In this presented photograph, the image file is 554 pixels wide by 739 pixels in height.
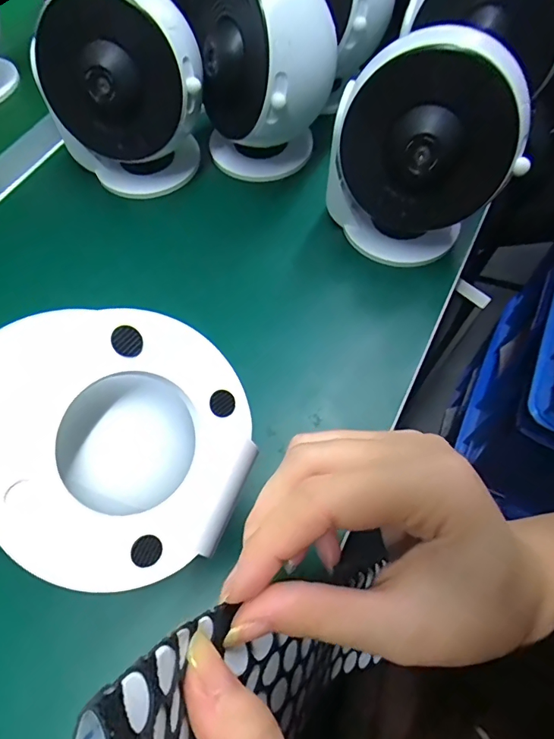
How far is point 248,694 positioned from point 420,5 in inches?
15.42

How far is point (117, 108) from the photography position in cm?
30.8

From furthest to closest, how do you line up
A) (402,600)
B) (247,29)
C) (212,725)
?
(247,29) → (402,600) → (212,725)

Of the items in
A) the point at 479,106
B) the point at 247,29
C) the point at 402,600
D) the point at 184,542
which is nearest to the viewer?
the point at 402,600

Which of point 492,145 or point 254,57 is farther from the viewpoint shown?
point 254,57

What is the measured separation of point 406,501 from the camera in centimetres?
12.4

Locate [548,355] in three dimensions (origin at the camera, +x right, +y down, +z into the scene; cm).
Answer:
(29.1, -1.5, 48.2)

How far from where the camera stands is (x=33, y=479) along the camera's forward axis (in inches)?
4.92

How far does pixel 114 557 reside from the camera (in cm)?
13.6

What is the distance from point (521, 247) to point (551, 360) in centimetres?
48.1

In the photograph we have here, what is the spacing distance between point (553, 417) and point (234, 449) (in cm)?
39.5

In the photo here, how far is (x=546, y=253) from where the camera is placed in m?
0.845

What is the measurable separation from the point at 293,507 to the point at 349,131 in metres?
0.231

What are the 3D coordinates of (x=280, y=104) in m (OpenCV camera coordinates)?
(0.002, -0.171, 0.289)

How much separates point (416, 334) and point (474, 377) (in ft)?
1.720

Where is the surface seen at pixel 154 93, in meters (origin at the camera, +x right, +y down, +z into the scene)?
(-0.082, -0.184, 0.299)

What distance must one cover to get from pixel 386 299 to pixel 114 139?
23.1 centimetres

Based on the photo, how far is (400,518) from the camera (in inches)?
4.93

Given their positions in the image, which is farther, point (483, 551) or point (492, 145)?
point (492, 145)

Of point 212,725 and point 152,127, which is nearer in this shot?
point 212,725

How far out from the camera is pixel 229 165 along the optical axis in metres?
0.367

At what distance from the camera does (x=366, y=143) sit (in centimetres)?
26.4

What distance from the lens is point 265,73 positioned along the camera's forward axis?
0.281 m
